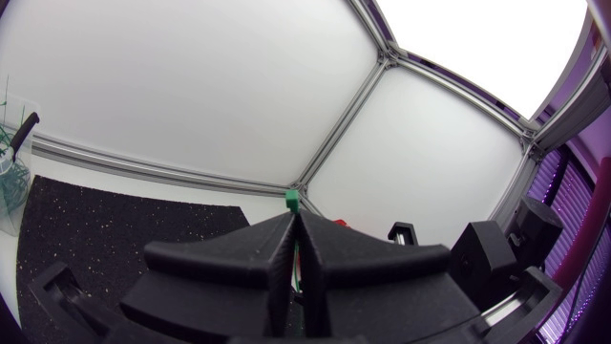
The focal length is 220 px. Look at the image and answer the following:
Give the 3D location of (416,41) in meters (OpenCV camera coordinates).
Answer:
(0.416, -0.395, 0.591)

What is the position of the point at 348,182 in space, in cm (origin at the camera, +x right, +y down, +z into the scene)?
(21.3, 11.0, 85.7)

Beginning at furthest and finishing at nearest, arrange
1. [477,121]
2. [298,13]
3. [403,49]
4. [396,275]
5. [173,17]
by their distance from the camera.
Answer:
[403,49] → [477,121] → [298,13] → [173,17] → [396,275]

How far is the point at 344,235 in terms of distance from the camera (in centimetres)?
6.1

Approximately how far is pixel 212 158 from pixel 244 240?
63.4cm

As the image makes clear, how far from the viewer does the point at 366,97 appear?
2.844 ft

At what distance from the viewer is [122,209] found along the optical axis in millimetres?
341

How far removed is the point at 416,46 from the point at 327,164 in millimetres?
611

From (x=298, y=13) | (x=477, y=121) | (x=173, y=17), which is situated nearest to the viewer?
(x=173, y=17)

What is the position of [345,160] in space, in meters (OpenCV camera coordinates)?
(0.203, 0.018, 0.889)

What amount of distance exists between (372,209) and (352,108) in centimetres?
42.2

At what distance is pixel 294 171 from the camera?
93.7 cm

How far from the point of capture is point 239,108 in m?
0.605

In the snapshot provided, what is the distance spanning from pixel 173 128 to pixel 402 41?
81.7 cm

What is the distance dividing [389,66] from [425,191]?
537 mm

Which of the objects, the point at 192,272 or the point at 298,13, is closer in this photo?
the point at 192,272

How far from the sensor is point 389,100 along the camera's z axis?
0.808 metres

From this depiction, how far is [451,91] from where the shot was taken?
2.108ft

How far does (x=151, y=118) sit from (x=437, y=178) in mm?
897

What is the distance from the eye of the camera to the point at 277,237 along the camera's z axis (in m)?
0.065

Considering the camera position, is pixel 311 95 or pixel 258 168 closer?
pixel 311 95

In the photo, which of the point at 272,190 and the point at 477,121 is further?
the point at 272,190

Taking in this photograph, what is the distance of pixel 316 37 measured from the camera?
60.8 centimetres
